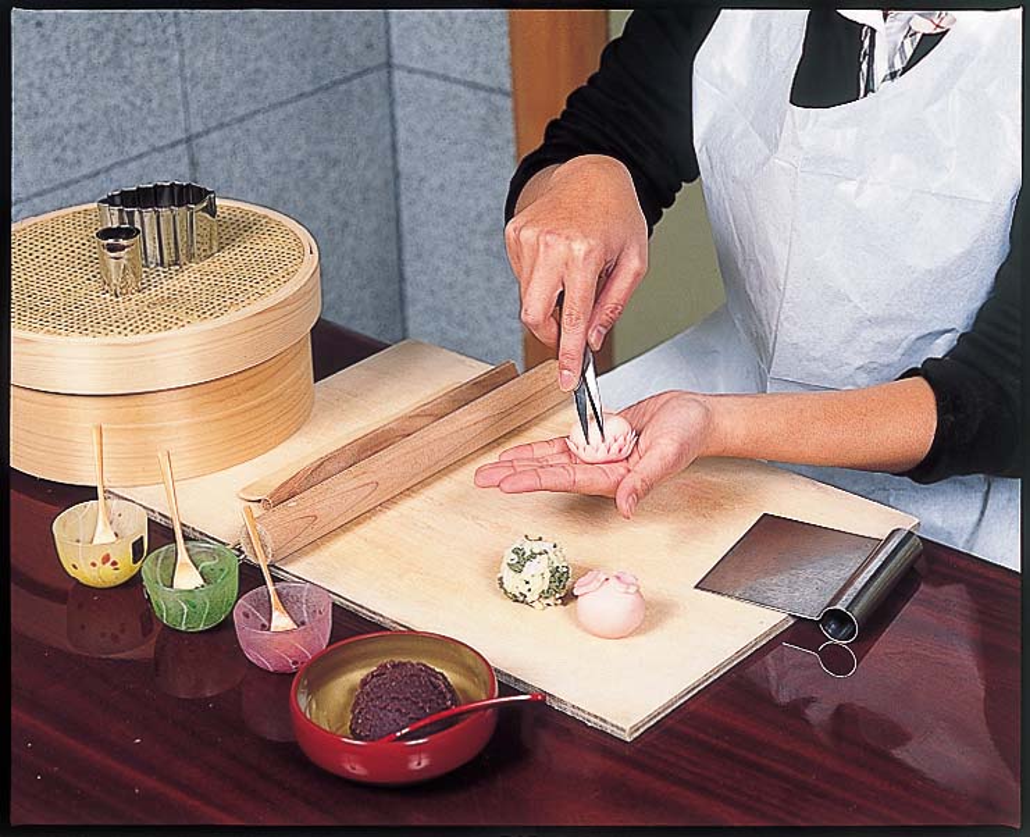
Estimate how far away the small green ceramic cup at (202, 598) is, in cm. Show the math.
Edges: (141, 579), (240, 579)
Real size ~ 6.4 cm
Size in pixels = 240 - 141 = 99 px
Focal length ~ 2130 px
Distance = focal length * real size / size in pixels = 2130 * 6.4 / 99 = 137.7 cm
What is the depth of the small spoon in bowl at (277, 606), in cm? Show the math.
Edges: (243, 506), (291, 631)
Real size ~ 8.6 cm
Size in pixels = sqrt((291 - 243)**2 + (631 - 506)**2) = 134 px
Distance = focal length * real size / size in pixels = 2130 * 8.6 / 134 = 136.7 cm
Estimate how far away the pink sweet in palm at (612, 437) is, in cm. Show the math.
Edges: (566, 439), (637, 439)
Real size ~ 5.1 cm
Size in pixels = 637 - 566 = 71 px
Distance = focal length * real size / size in pixels = 2130 * 5.1 / 71 = 153.0 cm
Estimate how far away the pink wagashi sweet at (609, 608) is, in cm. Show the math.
Edges: (574, 604), (645, 604)
Real size ~ 4.5 cm
Size in pixels = 645 - 574 = 71 px
Distance = focal length * real size / size in pixels = 2130 * 4.5 / 71 = 135.0 cm
